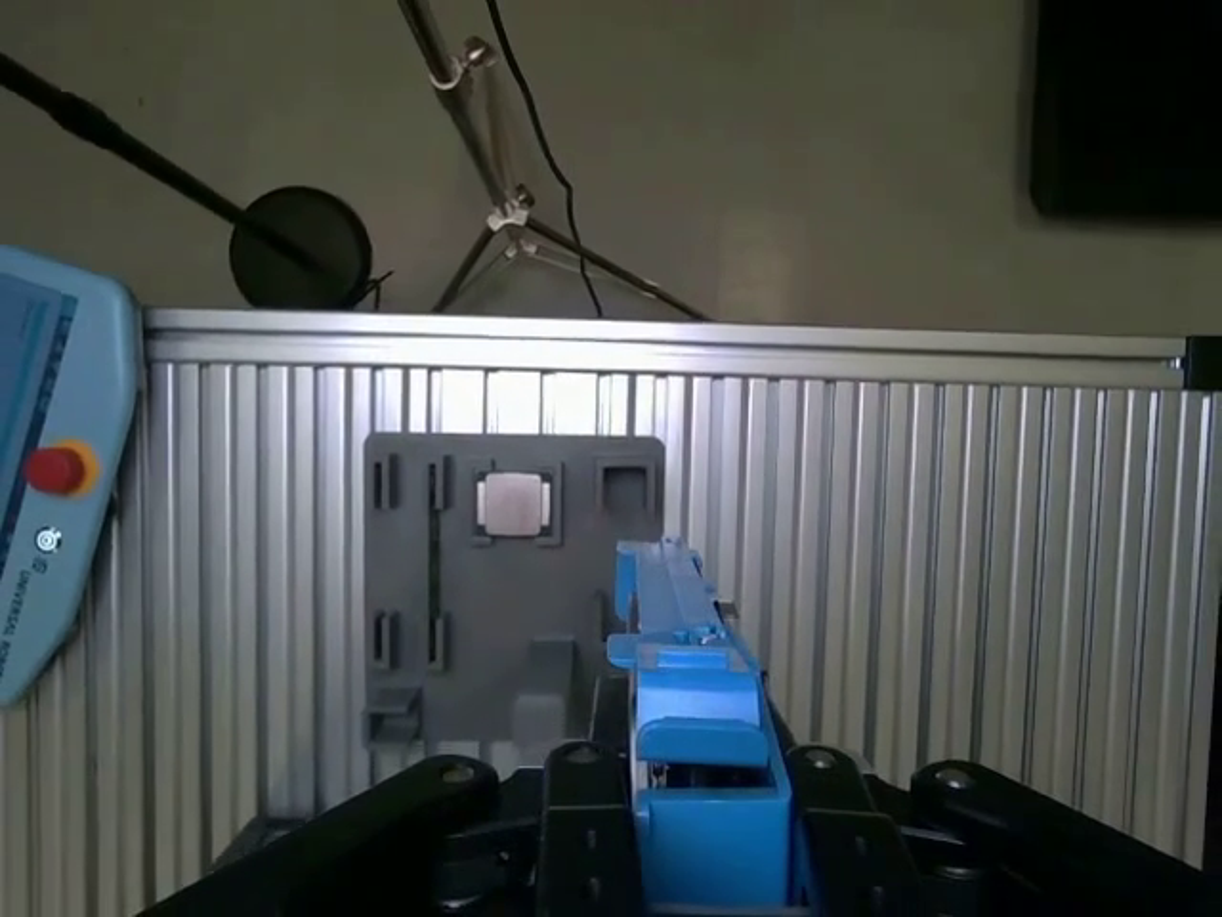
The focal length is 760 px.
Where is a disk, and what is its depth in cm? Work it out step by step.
Location: (516, 505)
Edges: (476, 505), (552, 505)
Size in pixels = 552 - 476 = 76 px
Physical size ≈ 5.1 cm
Distance from the camera = focal length * physical size / size in pixels = 760 * 5.1 / 76 = 51.0 cm
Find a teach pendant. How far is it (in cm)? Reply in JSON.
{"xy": [50, 499], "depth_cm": 48.1}
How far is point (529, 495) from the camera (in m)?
0.511
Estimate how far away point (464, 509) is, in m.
0.516
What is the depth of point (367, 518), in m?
0.517
